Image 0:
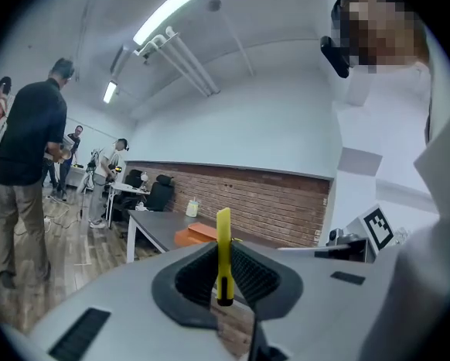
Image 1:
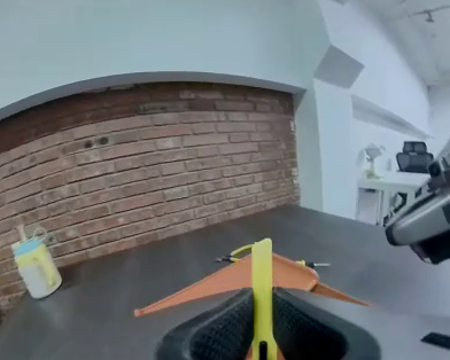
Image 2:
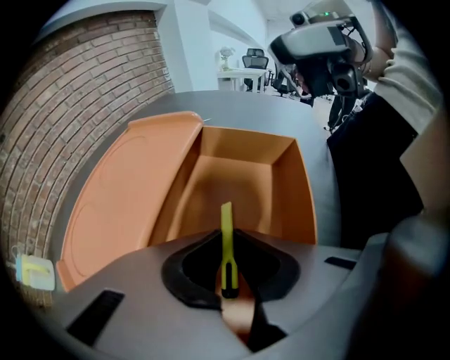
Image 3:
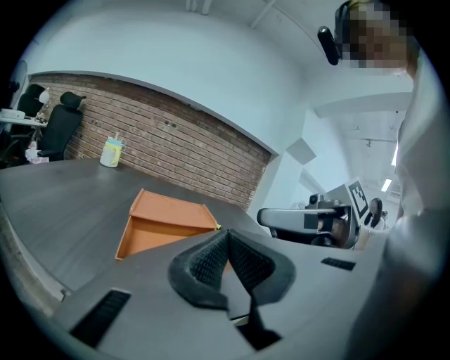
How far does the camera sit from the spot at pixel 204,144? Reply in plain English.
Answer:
0.90 meters from the camera.
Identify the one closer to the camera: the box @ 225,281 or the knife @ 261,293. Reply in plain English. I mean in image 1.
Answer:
It looks like the knife is nearer.
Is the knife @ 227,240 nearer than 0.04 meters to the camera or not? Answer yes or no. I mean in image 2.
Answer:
no
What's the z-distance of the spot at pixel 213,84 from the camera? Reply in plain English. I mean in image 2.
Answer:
It's roughly 0.79 meters from the lens.
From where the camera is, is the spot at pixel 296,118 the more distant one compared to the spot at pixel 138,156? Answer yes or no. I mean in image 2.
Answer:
yes
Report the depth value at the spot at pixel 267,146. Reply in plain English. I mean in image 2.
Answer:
Roughly 0.13 meters from the viewpoint.
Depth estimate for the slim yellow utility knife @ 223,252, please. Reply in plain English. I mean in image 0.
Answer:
Maybe 0.10 meters.
